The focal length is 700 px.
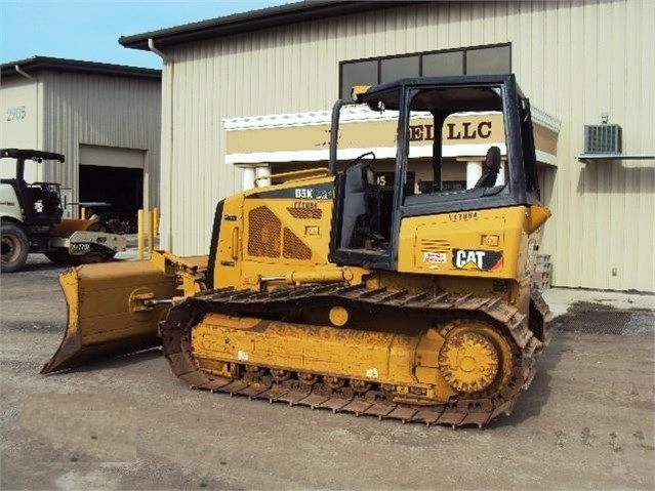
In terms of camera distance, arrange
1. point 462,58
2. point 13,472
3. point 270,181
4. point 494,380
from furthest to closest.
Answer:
1. point 462,58
2. point 270,181
3. point 494,380
4. point 13,472

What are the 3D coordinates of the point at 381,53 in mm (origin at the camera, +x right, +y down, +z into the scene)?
(1250, -4410, 16141)

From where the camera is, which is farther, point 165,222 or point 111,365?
point 165,222

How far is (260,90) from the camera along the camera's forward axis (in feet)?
59.3

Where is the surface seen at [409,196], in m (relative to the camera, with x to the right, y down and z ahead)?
(0.69, -0.42, 5.95)

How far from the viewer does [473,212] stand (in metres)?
5.59

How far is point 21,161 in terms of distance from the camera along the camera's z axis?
57.8ft

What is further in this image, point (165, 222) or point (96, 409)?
point (165, 222)

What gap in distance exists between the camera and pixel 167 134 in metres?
19.8

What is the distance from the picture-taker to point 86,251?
1764cm

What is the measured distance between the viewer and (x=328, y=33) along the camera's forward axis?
16.9 metres

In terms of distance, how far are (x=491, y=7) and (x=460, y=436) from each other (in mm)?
11693

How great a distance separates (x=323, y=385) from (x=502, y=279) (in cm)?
177

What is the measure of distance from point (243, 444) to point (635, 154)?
11.0 meters

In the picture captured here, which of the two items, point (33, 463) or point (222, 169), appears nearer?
point (33, 463)

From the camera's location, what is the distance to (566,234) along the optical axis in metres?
14.1

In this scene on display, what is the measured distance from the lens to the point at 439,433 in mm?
5359

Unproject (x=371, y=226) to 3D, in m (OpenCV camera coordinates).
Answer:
(0.40, -0.18, 6.34)

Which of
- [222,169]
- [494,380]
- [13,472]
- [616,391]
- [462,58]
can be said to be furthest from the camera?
[222,169]

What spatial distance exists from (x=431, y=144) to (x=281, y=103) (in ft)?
34.0

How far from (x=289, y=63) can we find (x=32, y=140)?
44.8 feet

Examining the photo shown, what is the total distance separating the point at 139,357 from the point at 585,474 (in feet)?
16.2

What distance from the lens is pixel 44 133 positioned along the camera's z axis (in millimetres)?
26234
